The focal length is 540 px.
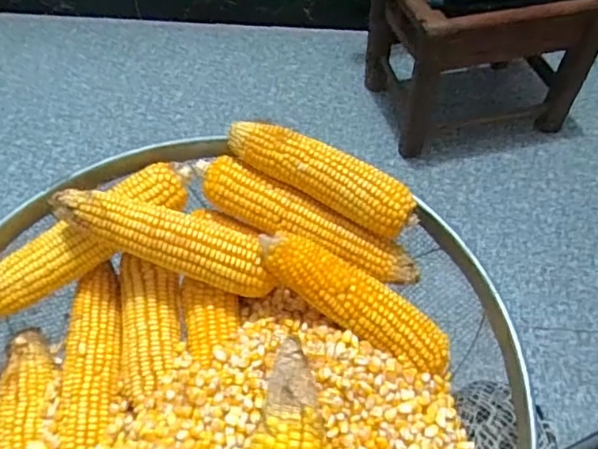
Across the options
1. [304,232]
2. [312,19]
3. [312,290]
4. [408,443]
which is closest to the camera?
[408,443]

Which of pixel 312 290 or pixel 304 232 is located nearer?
pixel 312 290

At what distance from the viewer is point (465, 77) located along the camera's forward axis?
3.928 ft

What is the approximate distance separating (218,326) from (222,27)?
1.047m

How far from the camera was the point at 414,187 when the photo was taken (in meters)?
1.074

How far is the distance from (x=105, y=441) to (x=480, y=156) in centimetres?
90.7

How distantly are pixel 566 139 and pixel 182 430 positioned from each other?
1.016m

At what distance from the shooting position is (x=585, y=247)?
3.214 ft

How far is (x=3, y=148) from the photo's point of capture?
1.113m

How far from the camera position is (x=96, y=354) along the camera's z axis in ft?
1.610

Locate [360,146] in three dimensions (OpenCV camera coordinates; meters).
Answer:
(0.128, -0.162, 1.122)

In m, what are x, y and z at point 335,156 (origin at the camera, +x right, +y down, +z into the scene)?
(0.035, -0.065, 0.512)

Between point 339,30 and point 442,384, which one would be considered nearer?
point 442,384

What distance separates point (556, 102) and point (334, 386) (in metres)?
0.903

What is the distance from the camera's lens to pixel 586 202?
40.80 inches

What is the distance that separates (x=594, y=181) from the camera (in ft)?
3.502

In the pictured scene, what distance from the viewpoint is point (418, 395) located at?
46.1cm

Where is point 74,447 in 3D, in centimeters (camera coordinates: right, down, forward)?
(-18.4, 18.3, 44.3)

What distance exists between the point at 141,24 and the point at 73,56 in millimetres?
189

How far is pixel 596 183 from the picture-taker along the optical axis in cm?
106.3

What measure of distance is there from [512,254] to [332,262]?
0.612m

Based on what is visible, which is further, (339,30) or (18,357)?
(339,30)

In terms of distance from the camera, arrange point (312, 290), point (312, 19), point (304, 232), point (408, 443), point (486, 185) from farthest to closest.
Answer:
point (312, 19) > point (486, 185) > point (304, 232) > point (312, 290) > point (408, 443)
